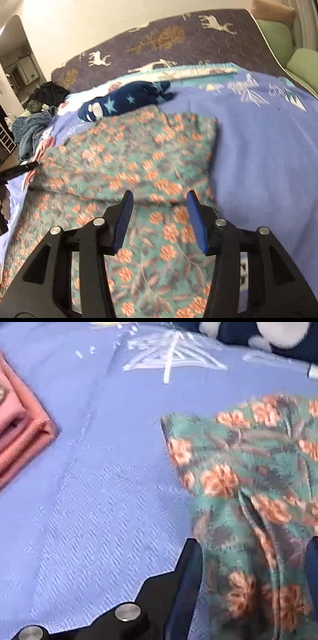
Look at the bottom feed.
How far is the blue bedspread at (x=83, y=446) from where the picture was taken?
It's 22.6 cm away.
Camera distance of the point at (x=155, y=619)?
That's 8.1 cm.
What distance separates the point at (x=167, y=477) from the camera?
Approximately 19.1 cm.
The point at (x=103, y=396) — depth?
It's roughly 25.6 cm from the lens.
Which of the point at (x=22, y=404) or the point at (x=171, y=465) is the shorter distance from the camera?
The point at (x=171, y=465) is closer.
